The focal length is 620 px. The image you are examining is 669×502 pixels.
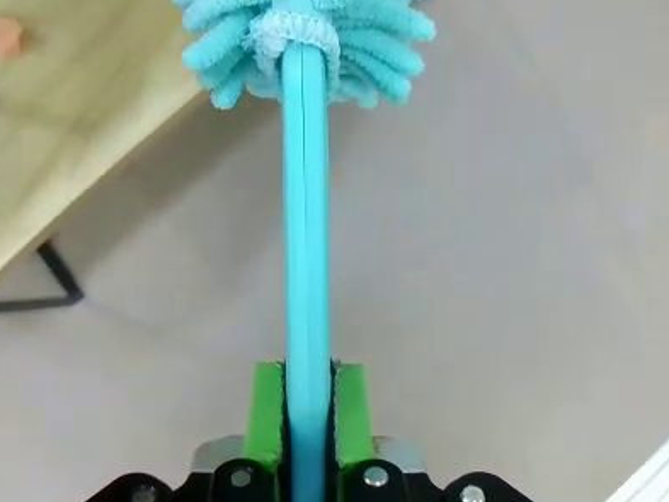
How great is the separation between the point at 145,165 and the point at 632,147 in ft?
1.246

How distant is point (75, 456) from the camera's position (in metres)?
0.441

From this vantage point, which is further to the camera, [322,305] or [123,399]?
[123,399]

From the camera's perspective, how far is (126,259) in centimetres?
44.7

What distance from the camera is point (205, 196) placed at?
44.8cm

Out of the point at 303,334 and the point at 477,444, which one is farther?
the point at 477,444

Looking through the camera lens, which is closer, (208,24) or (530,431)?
(208,24)

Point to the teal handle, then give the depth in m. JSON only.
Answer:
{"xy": [307, 233], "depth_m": 0.126}

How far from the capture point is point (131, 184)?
44.9 centimetres

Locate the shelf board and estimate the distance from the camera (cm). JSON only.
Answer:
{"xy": [53, 131], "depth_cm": 28.8}

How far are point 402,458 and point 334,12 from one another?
94 millimetres

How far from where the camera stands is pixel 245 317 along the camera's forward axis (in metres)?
0.445

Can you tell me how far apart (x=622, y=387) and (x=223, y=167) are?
350mm

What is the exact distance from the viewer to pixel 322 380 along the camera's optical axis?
0.126 metres

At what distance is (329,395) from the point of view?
0.129m

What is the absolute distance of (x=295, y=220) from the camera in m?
0.126

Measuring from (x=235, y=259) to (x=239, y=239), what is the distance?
0.050 feet

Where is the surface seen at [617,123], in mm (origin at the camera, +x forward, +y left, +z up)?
(447, -224, 98)

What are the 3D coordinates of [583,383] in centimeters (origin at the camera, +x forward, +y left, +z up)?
(44.1, -19.1, -10.2)
